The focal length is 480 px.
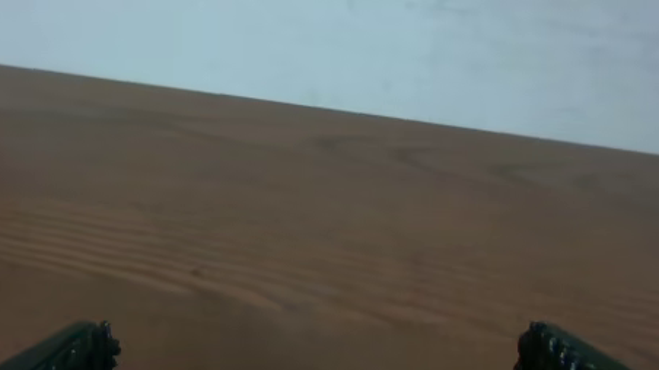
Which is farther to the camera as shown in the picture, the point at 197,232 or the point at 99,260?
the point at 197,232

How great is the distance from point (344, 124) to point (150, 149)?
0.23m

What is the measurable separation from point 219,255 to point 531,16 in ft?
1.44

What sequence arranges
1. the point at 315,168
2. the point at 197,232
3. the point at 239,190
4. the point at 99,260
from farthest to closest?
1. the point at 315,168
2. the point at 239,190
3. the point at 197,232
4. the point at 99,260

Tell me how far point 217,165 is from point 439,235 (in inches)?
8.83

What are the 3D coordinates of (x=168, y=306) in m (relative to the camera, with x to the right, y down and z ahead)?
(-0.107, 0.081, 0.312)

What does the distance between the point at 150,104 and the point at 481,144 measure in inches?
16.07

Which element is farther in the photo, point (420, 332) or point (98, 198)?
point (98, 198)

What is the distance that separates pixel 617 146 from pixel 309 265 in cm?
47.9

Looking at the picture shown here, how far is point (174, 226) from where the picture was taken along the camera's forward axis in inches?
15.05

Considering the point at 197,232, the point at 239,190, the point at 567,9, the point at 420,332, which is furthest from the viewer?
the point at 567,9

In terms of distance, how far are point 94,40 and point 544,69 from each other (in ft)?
1.86

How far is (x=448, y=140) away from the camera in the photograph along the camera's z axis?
57.9 cm

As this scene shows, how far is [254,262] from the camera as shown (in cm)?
35.8

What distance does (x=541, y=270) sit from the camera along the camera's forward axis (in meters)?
0.39

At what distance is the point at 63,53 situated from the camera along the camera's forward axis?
611 mm

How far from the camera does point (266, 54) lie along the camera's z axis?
59.1cm

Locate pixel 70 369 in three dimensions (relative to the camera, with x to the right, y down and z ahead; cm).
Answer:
(-4.5, 3.2, 8.1)

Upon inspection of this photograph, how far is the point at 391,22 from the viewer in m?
0.56

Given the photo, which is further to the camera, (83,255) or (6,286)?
(83,255)

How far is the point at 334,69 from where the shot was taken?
0.59 metres

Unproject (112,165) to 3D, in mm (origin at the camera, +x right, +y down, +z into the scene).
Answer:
(-209, -19, 450)

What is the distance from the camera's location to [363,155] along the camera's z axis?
1.724ft
